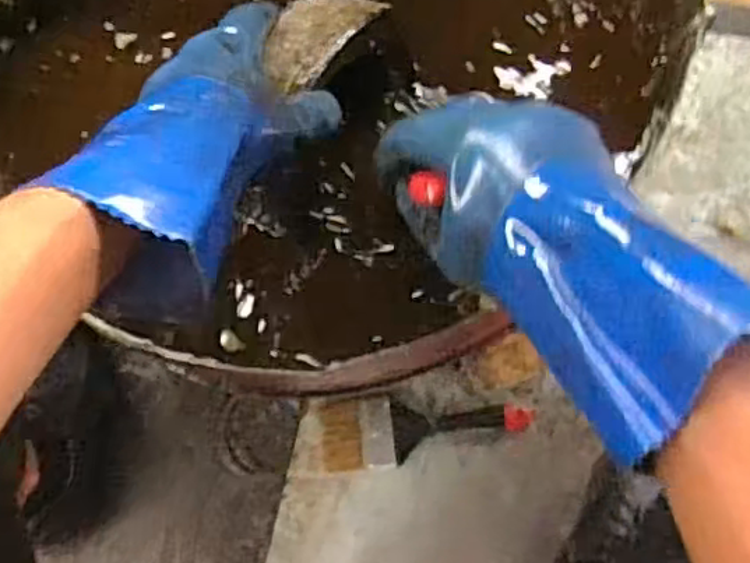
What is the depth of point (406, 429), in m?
0.804
